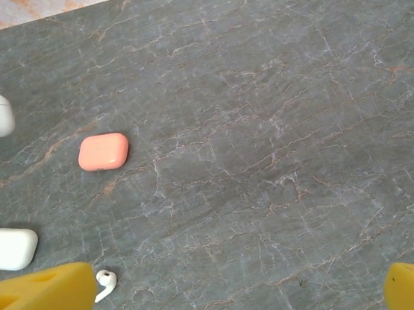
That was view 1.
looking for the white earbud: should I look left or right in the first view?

left

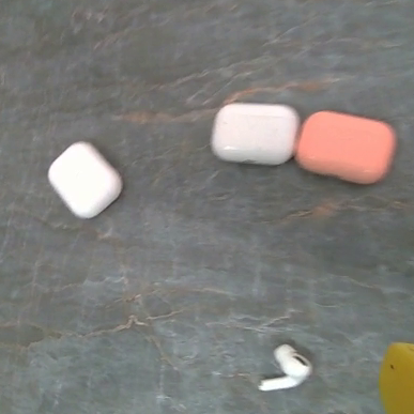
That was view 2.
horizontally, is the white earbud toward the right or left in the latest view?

right

